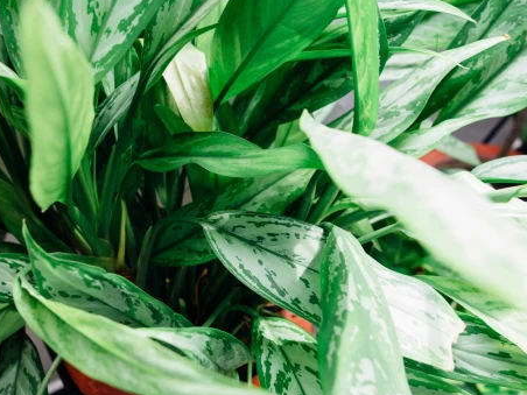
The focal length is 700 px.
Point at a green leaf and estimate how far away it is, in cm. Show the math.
Position in the image: (297, 279)
Edges: (202, 220), (454, 337)
Span in the image = √((454 − 202)² + (337 − 220)²) = 278 px
Physical span ≈ 17.6 cm
Depth = focal length × physical span ÷ span in the image = 700 × 17.6 ÷ 278 = 44.3 cm
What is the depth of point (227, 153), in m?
0.435
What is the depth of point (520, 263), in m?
0.256
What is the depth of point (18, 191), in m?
0.564
